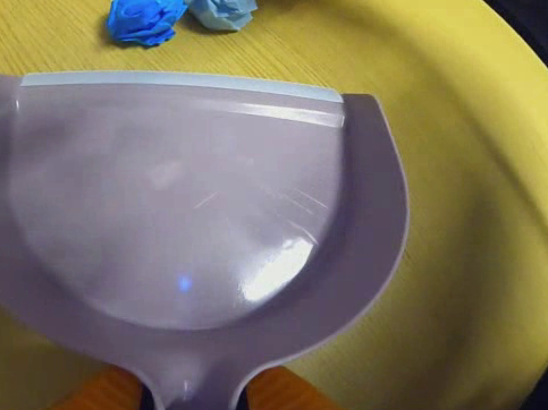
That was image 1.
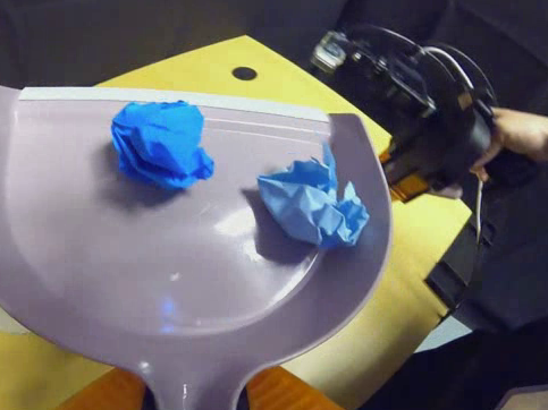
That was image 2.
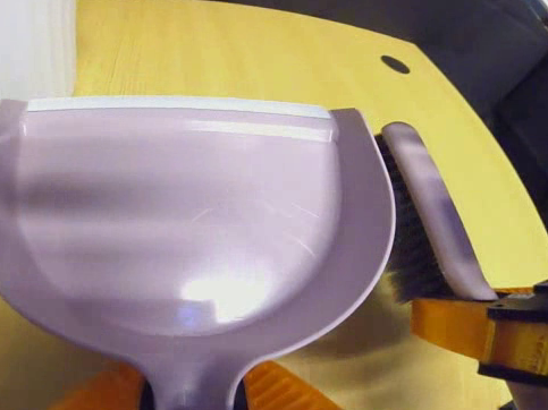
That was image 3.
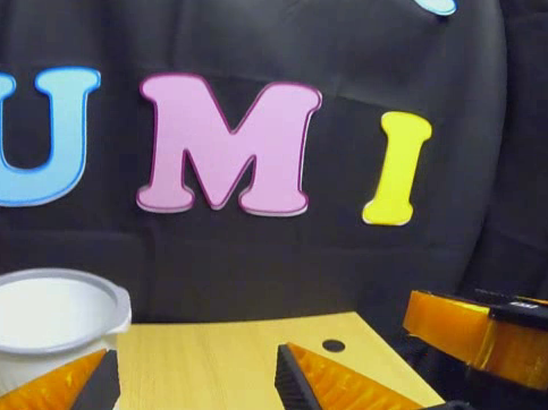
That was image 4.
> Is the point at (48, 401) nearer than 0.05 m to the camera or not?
no
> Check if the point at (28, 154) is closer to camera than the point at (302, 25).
yes
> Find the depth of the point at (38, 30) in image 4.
0.362 m
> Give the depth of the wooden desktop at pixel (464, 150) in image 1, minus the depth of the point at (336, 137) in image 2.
0.085 m
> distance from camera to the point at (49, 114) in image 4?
0.404 m
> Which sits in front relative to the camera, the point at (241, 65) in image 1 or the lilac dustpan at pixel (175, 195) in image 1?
the lilac dustpan at pixel (175, 195) in image 1
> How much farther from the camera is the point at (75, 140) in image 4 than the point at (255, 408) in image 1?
0.336 m
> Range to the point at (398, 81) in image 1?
0.263 m
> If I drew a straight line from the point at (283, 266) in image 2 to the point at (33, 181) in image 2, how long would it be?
0.123 m
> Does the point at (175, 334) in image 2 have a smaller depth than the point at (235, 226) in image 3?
yes
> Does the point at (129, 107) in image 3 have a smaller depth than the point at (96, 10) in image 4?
yes
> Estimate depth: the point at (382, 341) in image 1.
0.215 m
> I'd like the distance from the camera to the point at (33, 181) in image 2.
0.136 m
